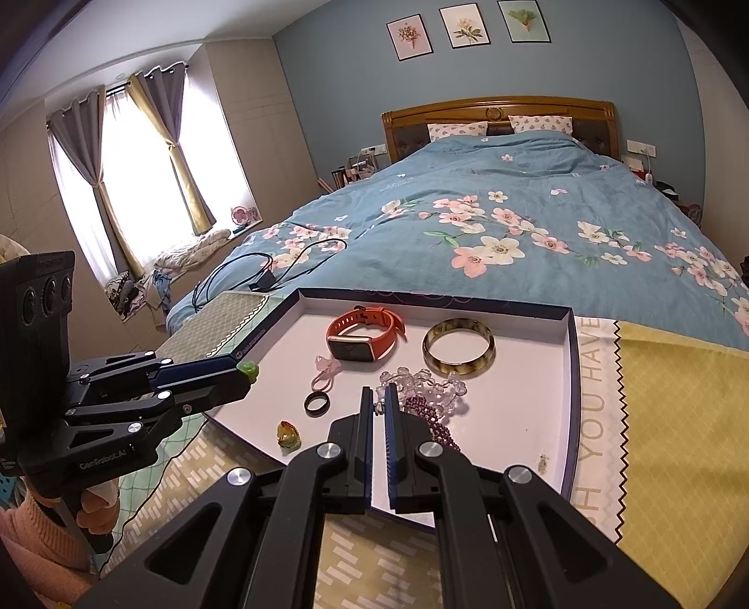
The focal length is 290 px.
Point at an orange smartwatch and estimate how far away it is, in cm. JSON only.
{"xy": [349, 347], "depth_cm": 24.9}
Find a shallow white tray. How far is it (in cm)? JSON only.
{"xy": [521, 404], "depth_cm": 18.1}
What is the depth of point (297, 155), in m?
2.408
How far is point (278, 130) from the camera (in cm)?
214.7
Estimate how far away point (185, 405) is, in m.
0.117
